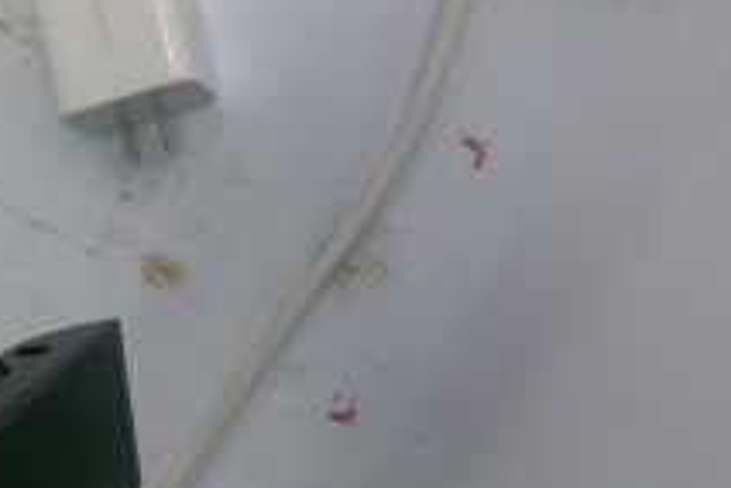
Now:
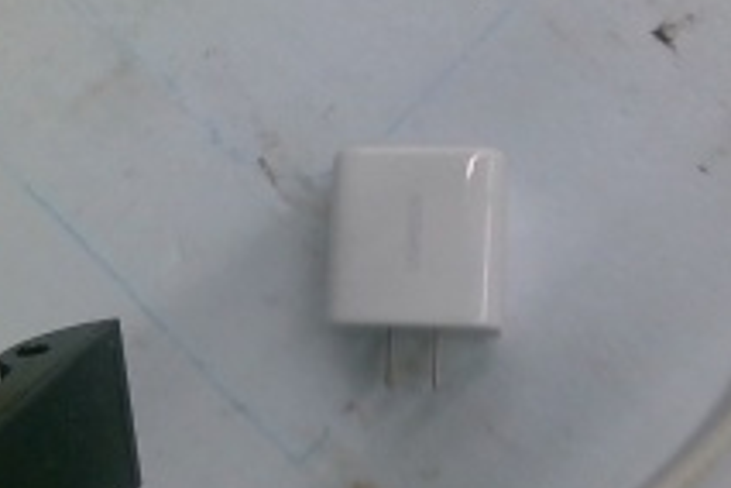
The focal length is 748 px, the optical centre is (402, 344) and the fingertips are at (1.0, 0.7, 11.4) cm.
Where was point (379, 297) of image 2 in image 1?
[91, 85]
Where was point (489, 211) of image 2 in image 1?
out of view
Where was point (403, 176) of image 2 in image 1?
out of view
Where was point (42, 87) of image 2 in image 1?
out of view
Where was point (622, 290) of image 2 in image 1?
[309, 26]
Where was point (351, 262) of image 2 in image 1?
[62, 64]
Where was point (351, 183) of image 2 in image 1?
out of view
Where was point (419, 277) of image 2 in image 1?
[116, 57]
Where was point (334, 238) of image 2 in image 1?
[47, 51]
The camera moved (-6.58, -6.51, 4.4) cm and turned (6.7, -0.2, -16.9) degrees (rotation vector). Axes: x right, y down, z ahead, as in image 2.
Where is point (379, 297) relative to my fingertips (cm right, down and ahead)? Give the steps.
Same point in image 1: (91, 85)
Lens distortion: small
With the camera's turn undone = (91, 85) rotated by (-6.7, 0.2, 16.9) degrees = (179, 104)
Shift in x = 179 - 379 = -200 px
Pixels from centre = 179 - 402 = -223 px
Depth = (focal length * move right - pixels from centre * move ahead) / shift = (748 * (-6.58) - (-223) * 4.4) / (-200) = (-4921.84 - (-981.2)) / (-200) = -3940.64 / (-200) = 19.7 cm
Right of the camera = (x - centre x) * depth / focal length = (379 - 402) * 19.7 / 748 = -0.6 cm
Down from the camera = (y - centre y) * depth / focal length = (297 - 344) * 19.7 / 748 = -1.2 cm
From the fingertips = (right, down, depth) - fingertips = (-0.6, -1.2, 19.7) - (1.0, 0.7, 11.4) = (-1.6, -1.9, 8.3) cm
Between the fingers? no
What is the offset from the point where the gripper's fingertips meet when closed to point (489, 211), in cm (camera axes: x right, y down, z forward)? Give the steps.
Same point in image 1: out of view, so can't triangulate
Depth by eye: about 19.5 cm
Right of the camera = (x - centre x) * depth / focal length = (489 - 402) * 19.5 / 748 = 2.3 cm
Down from the camera = (y - centre y) * depth / focal length = (211 - 344) * 19.5 / 748 = -3.5 cm
From the fingertips = (right, down, depth) - fingertips = (2.3, -3.5, 19.5) - (1.0, 0.7, 11.4) = (1.3, -4.2, 8.1) cm
Between the fingers? no
